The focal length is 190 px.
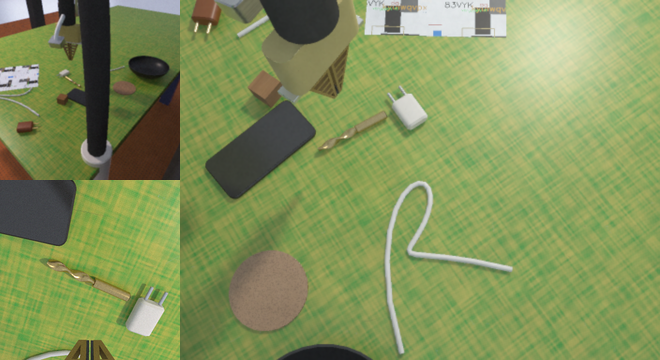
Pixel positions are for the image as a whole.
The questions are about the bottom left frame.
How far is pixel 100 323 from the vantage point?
250mm

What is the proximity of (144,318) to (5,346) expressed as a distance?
0.194 meters

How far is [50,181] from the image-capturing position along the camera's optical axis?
187 millimetres

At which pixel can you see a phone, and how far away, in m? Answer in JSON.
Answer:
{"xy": [8, 206], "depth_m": 0.195}

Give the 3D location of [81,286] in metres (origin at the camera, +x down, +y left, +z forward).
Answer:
(0.021, 0.010, 0.233)

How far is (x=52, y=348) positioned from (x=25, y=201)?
7.61 inches

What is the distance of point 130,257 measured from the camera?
22.1cm

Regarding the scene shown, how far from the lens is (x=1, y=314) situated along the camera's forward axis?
24.7 centimetres

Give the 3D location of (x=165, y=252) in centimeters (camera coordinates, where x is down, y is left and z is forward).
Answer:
(-2.0, -8.7, 21.9)

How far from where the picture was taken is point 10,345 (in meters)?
0.263

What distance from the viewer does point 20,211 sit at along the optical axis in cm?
19.7

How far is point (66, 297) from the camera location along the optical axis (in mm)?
238

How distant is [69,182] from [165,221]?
110mm

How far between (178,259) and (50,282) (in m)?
0.155

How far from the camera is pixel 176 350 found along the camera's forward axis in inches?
10.39

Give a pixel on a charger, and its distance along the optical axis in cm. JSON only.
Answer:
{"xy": [145, 314], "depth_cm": 22.6}
